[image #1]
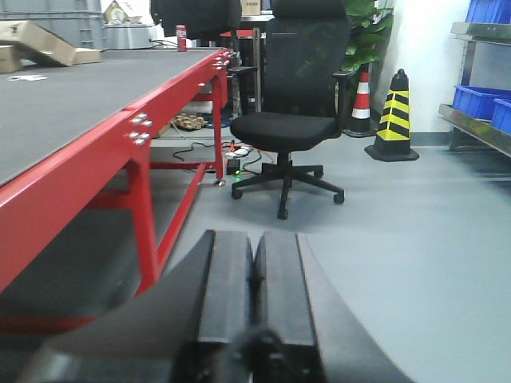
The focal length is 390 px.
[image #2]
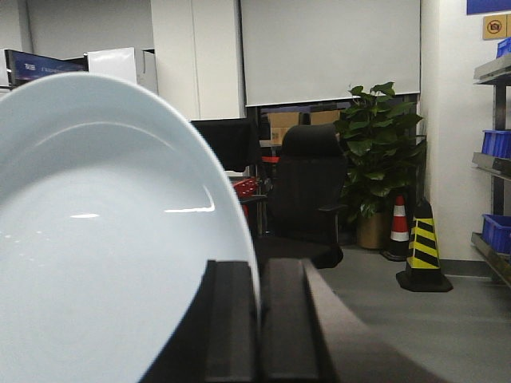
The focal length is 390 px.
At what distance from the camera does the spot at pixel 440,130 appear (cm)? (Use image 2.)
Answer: 266 centimetres
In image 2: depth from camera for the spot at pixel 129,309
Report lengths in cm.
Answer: 16 centimetres
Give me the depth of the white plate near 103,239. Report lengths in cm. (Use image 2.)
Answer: 17 centimetres
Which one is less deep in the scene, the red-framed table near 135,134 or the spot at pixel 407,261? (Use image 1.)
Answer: The red-framed table near 135,134
